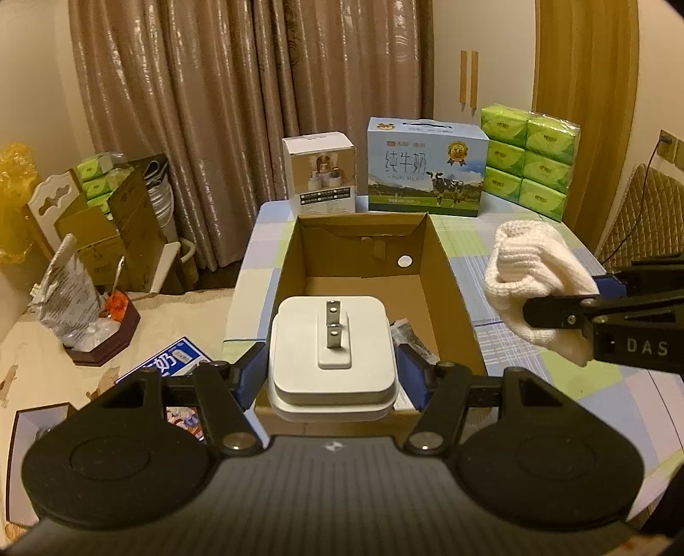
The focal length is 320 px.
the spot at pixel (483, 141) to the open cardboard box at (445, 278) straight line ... 0.392 m
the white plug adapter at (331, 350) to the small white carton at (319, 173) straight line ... 0.548 m
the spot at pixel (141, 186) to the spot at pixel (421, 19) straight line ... 1.485 m
